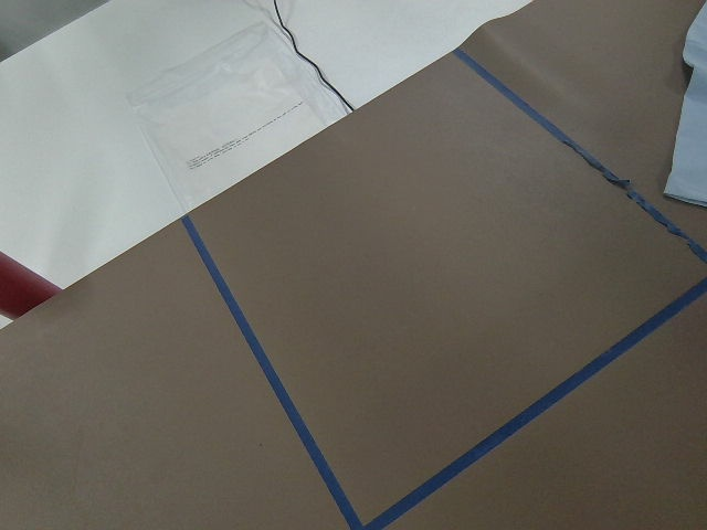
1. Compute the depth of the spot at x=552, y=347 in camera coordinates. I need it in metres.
The spot at x=552, y=347 sits about 0.467 metres away.
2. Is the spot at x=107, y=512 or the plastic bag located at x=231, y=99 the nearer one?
Looks like the spot at x=107, y=512.
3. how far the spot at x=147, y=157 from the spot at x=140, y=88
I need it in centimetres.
Around 16.2 centimetres.
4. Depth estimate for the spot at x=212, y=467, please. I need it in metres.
About 0.473 metres from the camera.
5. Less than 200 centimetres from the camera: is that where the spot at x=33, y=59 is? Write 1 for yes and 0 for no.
1
